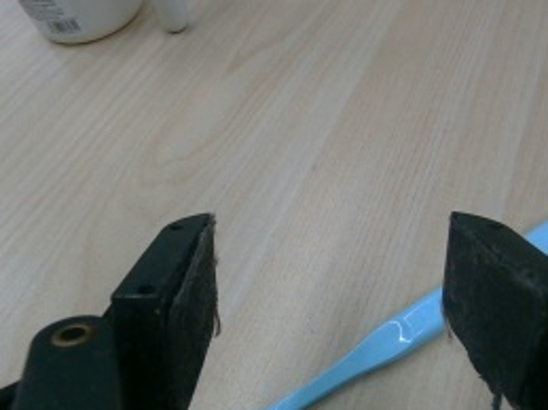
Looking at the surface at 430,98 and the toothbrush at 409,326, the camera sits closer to the toothbrush at 409,326.
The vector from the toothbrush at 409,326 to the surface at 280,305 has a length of 5cm.
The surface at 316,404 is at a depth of 15cm.
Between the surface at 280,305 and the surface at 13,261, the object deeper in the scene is the surface at 13,261.
